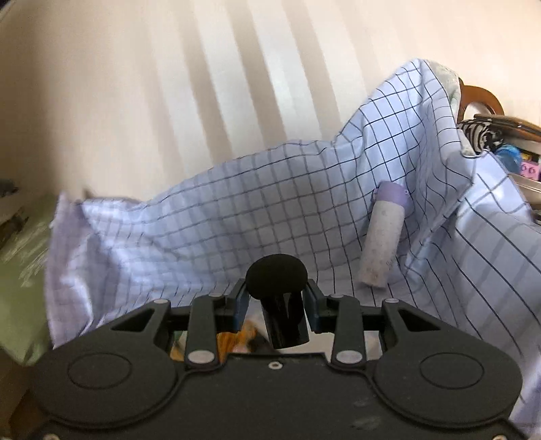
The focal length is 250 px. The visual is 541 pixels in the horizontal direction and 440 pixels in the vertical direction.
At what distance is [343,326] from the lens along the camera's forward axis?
0.232ft

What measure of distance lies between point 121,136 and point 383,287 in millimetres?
679

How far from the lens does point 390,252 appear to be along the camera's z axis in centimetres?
39.1

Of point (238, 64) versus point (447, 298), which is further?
point (238, 64)

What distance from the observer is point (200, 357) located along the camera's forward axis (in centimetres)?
5.5

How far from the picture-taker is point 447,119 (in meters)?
0.268

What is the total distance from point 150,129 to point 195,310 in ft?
1.932

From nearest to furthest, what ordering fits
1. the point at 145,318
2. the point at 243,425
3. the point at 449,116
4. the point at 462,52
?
the point at 243,425, the point at 145,318, the point at 449,116, the point at 462,52

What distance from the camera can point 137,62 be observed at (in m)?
0.469

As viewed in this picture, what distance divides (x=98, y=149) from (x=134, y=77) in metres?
0.215

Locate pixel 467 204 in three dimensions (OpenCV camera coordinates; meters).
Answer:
(0.219, -0.022, 0.230)

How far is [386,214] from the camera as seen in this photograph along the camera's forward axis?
396 mm

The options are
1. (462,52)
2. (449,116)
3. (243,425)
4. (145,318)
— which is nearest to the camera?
(243,425)

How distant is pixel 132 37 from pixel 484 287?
2.778ft

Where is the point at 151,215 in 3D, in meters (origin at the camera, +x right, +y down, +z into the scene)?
(-0.282, -0.019, 0.520)

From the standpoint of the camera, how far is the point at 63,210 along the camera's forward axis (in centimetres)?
48.4

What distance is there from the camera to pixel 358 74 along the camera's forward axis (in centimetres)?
47.6

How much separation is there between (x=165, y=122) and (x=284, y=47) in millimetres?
325

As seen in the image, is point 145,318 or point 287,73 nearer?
point 145,318

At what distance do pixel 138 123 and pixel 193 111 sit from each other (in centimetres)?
15.3

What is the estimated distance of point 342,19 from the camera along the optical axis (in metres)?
0.429

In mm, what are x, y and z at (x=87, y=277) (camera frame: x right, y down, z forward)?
(-432, 123, 448)

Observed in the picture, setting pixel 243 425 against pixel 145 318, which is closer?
pixel 243 425
